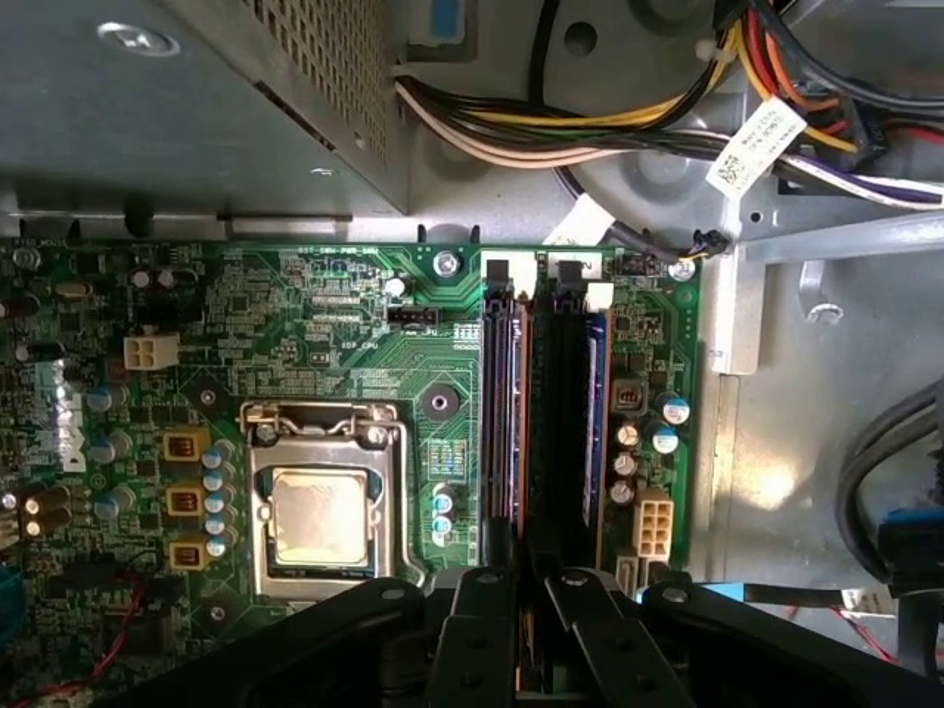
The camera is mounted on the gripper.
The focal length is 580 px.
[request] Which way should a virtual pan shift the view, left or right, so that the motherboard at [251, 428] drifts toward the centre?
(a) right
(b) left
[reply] b
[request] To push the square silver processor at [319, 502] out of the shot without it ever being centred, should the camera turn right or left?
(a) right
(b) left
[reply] a
